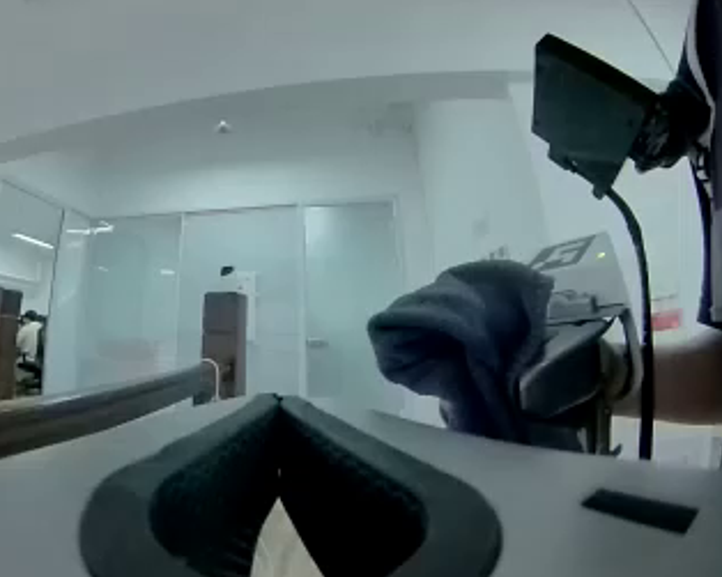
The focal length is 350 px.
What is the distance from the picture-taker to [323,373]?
3.072 m

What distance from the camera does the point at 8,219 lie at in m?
2.054

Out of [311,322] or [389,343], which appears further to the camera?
[311,322]

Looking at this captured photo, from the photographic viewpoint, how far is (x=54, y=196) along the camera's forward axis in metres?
2.482

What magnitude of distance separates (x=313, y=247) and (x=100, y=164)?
271.9 centimetres

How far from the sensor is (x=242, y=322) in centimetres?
126.7

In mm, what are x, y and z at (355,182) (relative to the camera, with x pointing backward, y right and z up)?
(-3279, -34, 1019)

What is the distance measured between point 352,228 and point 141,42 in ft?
7.661

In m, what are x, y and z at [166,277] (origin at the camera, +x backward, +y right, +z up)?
(-3.125, -1.930, 0.074)

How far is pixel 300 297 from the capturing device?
3.140 meters

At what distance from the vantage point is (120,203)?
313.7cm

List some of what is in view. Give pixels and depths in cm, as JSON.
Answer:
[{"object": "cloth", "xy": [470, 336], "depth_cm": 13.2}]

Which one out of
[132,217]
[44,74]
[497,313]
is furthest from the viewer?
[132,217]

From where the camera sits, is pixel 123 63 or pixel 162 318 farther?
pixel 162 318

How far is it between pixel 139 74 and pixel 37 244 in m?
2.502

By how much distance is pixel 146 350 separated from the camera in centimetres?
302.2

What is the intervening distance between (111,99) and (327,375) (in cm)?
265.0

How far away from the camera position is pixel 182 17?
4.300 ft
